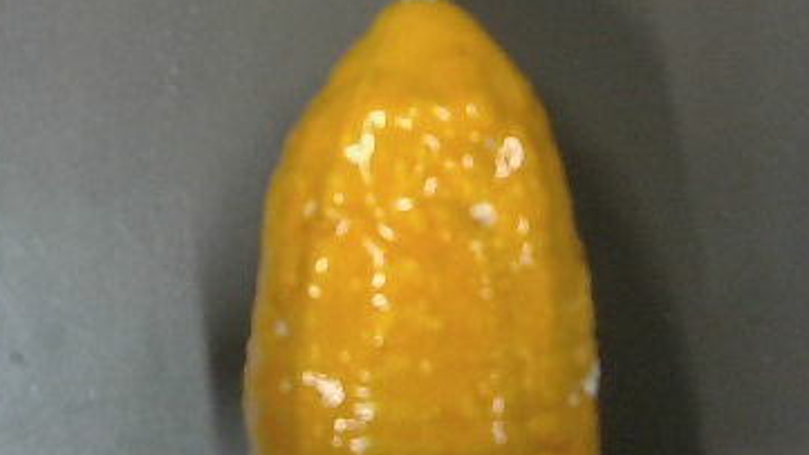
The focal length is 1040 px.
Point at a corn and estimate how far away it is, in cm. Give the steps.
Pixel: (422, 373)
Endpoints: (251, 337), (592, 323)
Apparent size = √((592 - 251)² + (337 - 323)²) = 341 px
Actual size ≈ 3.7 cm
Depth = focal length · actual size / apparent size = 1040 · 3.7 / 341 = 11.3 cm
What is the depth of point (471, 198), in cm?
10.8
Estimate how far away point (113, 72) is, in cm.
14.0
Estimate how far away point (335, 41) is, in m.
0.137
